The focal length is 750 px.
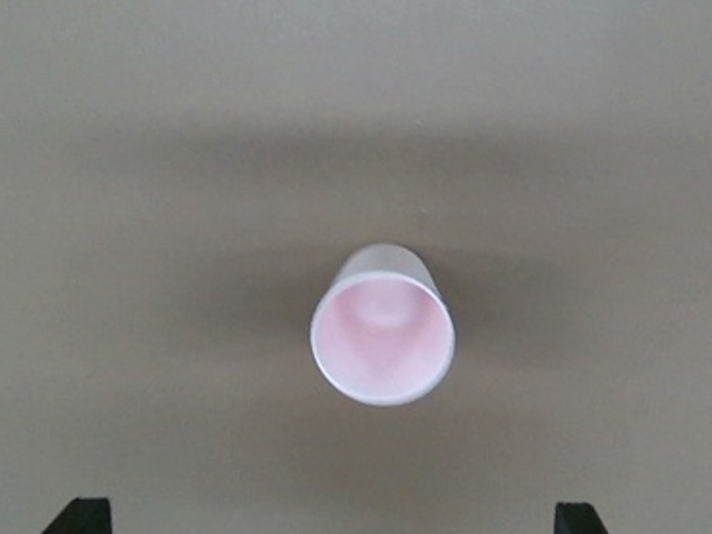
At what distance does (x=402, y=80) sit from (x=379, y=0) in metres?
0.05

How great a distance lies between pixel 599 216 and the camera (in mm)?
458

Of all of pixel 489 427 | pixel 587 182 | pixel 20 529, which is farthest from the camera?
pixel 20 529

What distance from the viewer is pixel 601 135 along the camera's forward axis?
17.29 inches

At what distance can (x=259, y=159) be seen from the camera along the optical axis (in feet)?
1.49

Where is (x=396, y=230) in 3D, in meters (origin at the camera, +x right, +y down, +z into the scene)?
(0.025, -0.023, 0.467)

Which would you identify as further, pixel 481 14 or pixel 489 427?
pixel 489 427

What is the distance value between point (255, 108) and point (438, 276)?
0.506ft

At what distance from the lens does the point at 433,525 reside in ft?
1.79

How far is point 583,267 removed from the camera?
0.47 metres

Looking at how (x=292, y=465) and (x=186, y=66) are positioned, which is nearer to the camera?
(x=186, y=66)

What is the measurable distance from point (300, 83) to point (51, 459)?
0.32 meters

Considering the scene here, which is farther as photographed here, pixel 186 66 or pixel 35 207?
pixel 35 207

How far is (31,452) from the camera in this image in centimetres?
53.6

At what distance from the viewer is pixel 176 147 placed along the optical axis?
1.485 ft

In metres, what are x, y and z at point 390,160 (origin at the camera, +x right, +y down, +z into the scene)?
(0.021, -0.064, 0.450)

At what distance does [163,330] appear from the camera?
498mm

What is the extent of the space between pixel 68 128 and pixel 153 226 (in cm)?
7.7

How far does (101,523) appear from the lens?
14.8cm

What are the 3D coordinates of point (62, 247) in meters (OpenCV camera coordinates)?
(-0.185, -0.013, 0.479)

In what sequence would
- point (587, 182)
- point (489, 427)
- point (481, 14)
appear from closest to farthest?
point (481, 14) → point (587, 182) → point (489, 427)

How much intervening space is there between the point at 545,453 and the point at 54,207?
0.36 metres

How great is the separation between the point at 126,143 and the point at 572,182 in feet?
0.89
